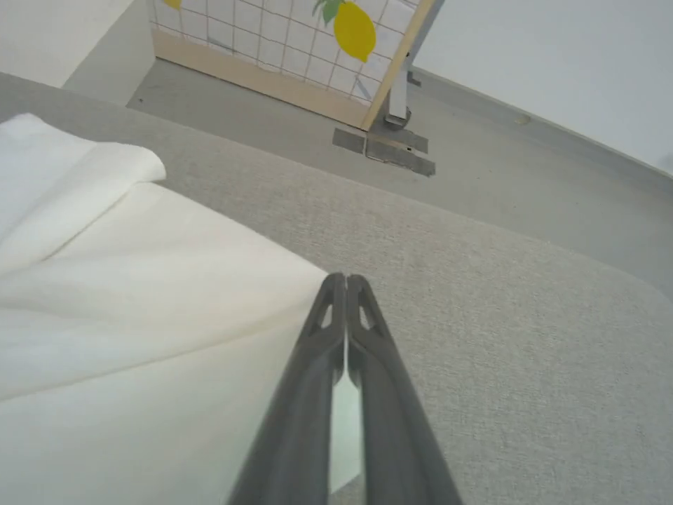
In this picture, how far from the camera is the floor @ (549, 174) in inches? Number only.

38

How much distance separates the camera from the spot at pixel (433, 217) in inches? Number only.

11

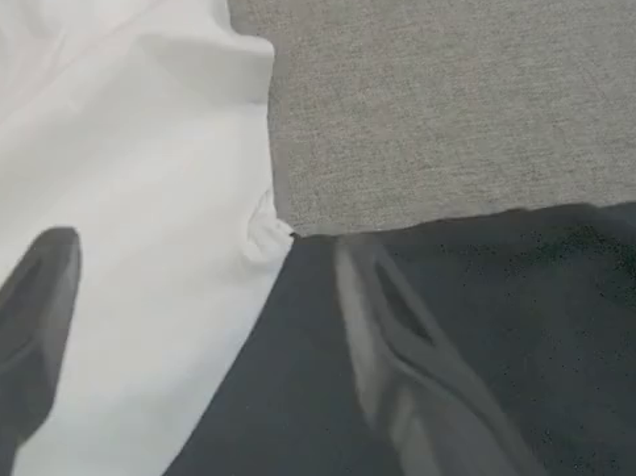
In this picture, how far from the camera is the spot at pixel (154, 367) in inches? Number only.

7

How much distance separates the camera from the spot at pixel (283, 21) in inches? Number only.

11

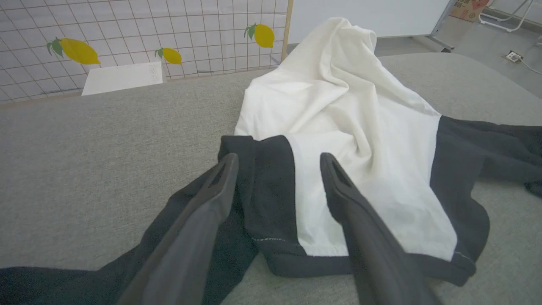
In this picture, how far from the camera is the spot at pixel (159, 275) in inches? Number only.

2

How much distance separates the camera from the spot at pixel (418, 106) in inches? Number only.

11

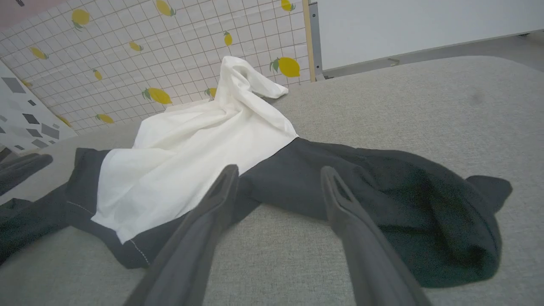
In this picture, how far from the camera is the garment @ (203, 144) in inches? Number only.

11

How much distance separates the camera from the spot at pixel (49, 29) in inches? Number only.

29

